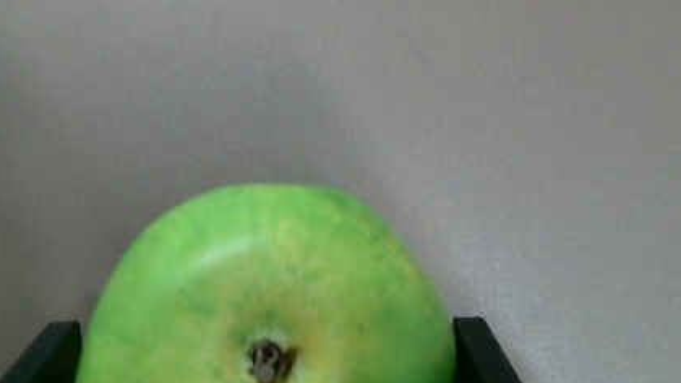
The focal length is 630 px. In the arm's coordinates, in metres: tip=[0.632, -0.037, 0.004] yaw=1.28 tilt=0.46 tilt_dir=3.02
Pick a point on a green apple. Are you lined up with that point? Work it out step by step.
Green apple: pixel (273, 338)
Where the gripper would land: (267, 333)
Gap right in the image ~ 0.009 m
Gap up in the image ~ -0.001 m
Image right, in the arm's axes = (cos(yaw), sin(yaw)) = (cos(1.28), sin(1.28)) = (0.287, 0.958)
Image up, in the arm's axes = (-sin(yaw), cos(yaw)) = (-0.958, 0.287)
Move = gap right * image right + gap up * image up = 0.009 * (0.287, 0.958) + (-0.001) * (-0.958, 0.287) = (0.004, 0.008) m
Goal = tip + move = (0.632, -0.037) + (0.004, 0.008) = (0.636, -0.029) m
Length of the move = sqrt(0.004**2 + 0.008**2) = 0.009 m
Lined up (within 0.02 m)? 0.009 < 0.02, so yes
